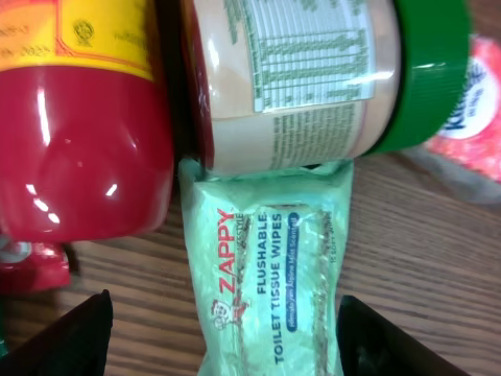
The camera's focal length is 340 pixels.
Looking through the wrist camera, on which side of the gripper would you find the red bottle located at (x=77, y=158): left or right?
left
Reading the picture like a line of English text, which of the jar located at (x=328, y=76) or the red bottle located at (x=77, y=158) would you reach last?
the jar
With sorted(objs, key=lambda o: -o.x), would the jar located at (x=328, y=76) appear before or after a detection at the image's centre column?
before
